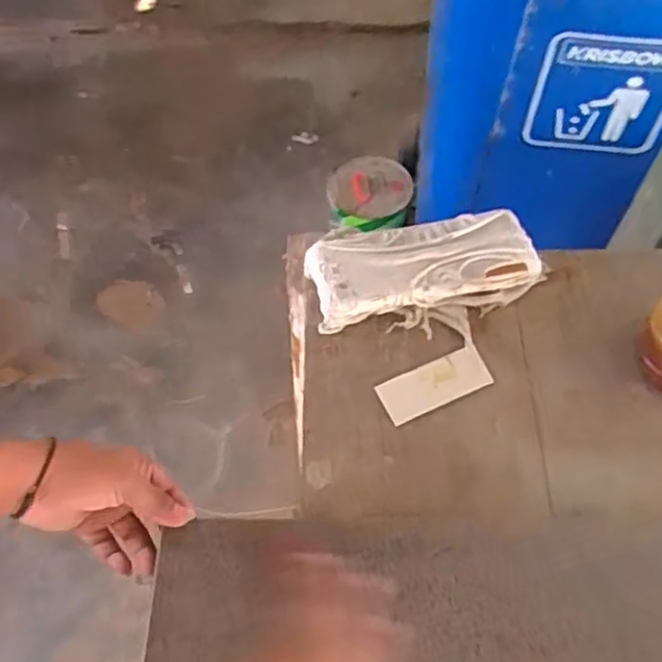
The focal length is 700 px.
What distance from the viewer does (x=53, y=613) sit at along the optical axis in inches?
49.70

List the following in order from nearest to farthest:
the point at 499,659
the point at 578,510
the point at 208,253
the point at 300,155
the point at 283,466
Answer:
the point at 499,659, the point at 578,510, the point at 283,466, the point at 208,253, the point at 300,155

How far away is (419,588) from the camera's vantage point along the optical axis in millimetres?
505

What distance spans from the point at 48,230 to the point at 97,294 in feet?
0.89

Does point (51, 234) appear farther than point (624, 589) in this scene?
Yes

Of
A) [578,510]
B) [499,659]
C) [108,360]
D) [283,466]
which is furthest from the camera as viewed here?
[108,360]

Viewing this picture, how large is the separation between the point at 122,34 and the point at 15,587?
1.67m

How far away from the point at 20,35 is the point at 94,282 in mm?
1003

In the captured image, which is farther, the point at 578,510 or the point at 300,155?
the point at 300,155

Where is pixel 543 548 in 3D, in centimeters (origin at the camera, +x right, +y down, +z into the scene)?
(16.0, 16.3, 52.5)

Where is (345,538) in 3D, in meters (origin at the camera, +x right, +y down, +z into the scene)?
(0.011, 0.155, 0.523)

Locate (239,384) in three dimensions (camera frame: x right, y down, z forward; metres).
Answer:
(-0.192, 0.113, 1.473)

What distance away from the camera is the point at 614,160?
1.14m

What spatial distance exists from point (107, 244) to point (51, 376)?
0.38 m

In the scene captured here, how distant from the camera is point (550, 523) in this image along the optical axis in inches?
21.13

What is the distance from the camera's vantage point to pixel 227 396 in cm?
146.7

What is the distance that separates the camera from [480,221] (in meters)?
0.65

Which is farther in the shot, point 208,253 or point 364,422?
point 208,253

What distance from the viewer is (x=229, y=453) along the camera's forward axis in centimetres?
139.3

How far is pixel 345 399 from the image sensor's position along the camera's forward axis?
1.949ft

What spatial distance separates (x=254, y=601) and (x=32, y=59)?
84.62 inches

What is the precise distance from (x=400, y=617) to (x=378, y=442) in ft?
0.45

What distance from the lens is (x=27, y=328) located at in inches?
63.60
